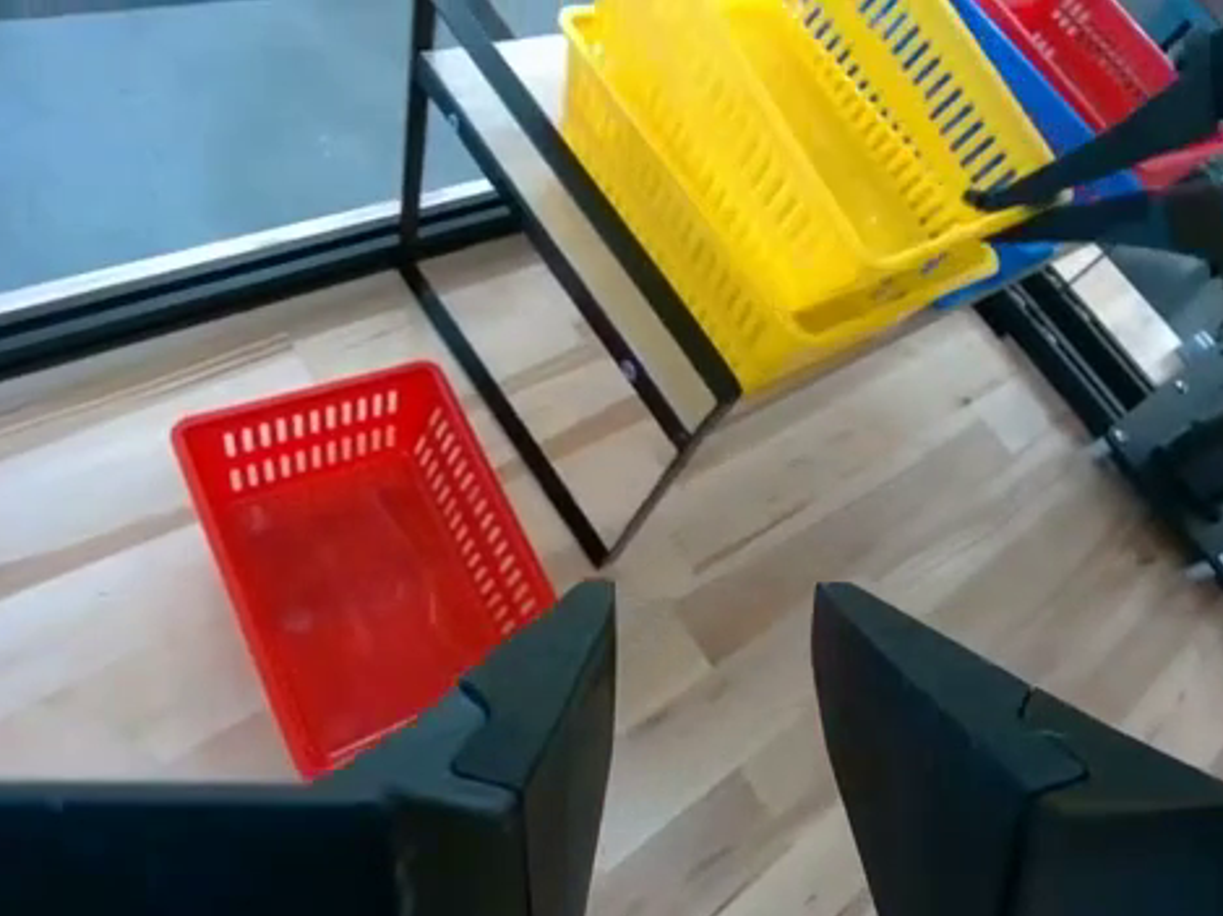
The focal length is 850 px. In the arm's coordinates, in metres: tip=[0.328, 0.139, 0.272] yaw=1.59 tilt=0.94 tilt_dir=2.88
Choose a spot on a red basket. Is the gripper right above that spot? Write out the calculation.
Red basket: at (371, 549)
Spot straight below the gripper: (429, 867)
Offset right in the picture ≈ -0.043 m
Offset up in the picture ≈ 0.133 m
Picture right, in the arm's axes = (cos(yaw), sin(yaw)) = (cos(1.59), sin(1.59)) = (-0.019, 1.000)
Picture up, in the arm's axes = (-sin(yaw), cos(yaw)) = (-1.000, -0.019)
Move = offset right * picture right + offset up * picture up = -0.043 * (-0.019, 1.000) + 0.133 * (-1.000, -0.019) = (-0.132, -0.046) m
Target = tip + move = (0.328, 0.139) + (-0.132, -0.046) = (0.196, 0.093) m
Length of the move = sqrt((-0.132)^2 + (-0.046)^2) = 0.140 m
Lined up (within 0.02 m)? 0.140 >= 0.02, so no
